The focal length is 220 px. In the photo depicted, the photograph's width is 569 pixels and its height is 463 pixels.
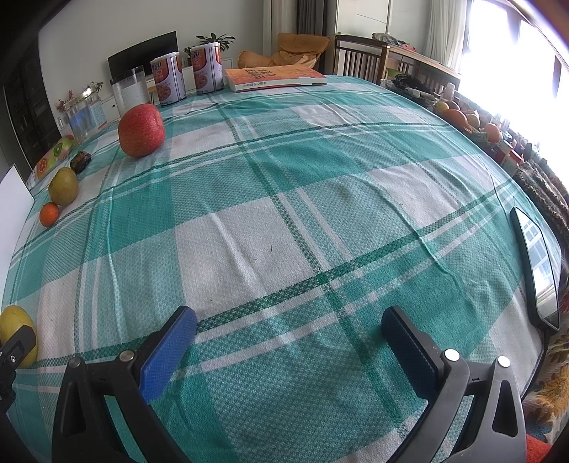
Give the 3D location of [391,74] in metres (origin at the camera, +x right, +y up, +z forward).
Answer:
(0.941, 1.561, 1.377)

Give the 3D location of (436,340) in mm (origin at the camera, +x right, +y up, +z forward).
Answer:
(89, -57, 99)

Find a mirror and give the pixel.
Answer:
(537, 271)

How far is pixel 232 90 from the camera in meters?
0.365

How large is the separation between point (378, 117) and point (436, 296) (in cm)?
28.9

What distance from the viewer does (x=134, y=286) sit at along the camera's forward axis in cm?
11.8

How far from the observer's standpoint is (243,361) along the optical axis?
0.097 meters

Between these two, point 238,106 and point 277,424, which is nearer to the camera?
point 277,424

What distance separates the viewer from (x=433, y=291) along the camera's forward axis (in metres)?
0.118

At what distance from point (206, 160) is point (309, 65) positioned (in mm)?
1764

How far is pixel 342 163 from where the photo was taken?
0.644 feet

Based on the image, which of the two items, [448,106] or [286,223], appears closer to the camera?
[286,223]

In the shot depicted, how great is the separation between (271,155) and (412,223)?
143mm

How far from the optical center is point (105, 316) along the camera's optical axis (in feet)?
0.335

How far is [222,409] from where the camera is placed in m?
0.081

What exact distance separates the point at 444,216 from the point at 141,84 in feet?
1.885

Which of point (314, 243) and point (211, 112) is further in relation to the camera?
point (211, 112)

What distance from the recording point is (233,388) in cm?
8.8
